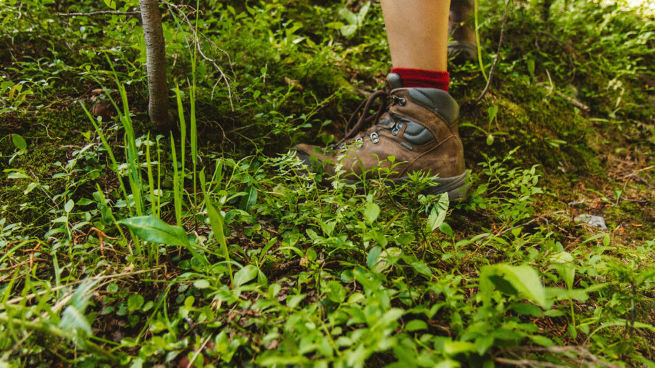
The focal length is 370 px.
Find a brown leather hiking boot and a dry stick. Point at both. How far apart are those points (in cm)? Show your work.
Brown leather hiking boot: at (398, 138), depth ≈ 64.4 cm
Dry stick: at (78, 282), depth ≈ 38.8 cm
Gap across the image ≈ 42.0 cm
Depth gap = 64.4 - 38.8 = 25.6 cm
Total distance = √(gap across the image² + depth gap²) = √(42.0² + 25.6²) = 49.2 cm
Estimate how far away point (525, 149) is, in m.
0.784
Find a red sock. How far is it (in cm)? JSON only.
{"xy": [422, 78], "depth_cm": 63.0}
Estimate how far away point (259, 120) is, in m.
0.670
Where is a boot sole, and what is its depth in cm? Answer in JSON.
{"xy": [440, 186], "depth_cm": 60.7}
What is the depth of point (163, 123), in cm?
59.5
